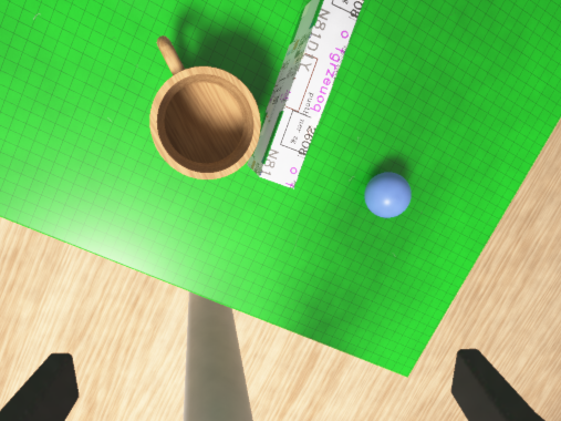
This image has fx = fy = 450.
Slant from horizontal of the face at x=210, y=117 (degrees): 0°
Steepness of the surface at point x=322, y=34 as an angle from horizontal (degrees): 0°
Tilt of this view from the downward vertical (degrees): 15°
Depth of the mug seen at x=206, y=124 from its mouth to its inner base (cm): 6.9 cm
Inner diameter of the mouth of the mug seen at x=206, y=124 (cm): 7.1 cm
